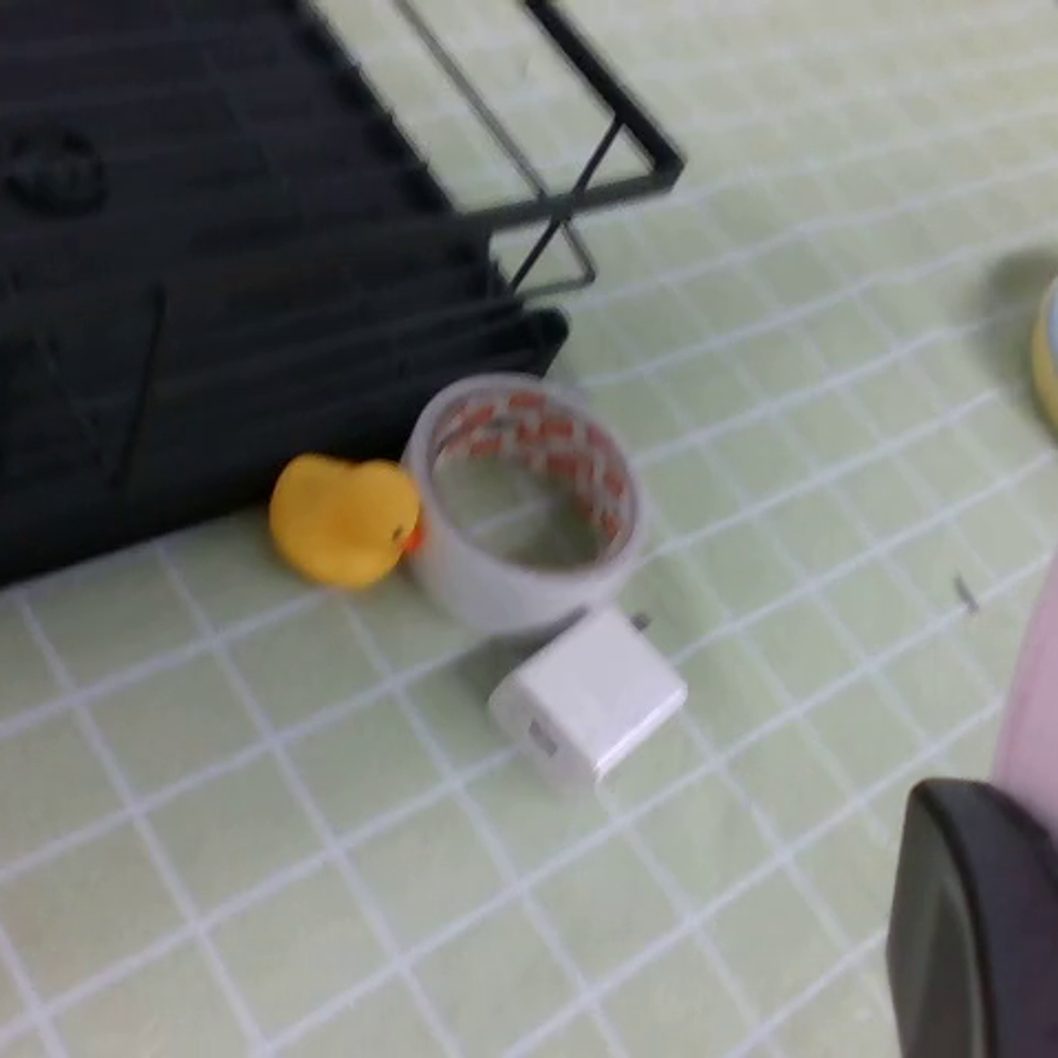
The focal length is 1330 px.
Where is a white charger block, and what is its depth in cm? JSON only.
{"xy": [598, 688], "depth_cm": 45.7}
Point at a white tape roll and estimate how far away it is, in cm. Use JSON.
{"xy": [490, 417], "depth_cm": 51.4}
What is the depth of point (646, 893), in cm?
45.2
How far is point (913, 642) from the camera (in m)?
0.56
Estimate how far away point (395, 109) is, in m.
0.64
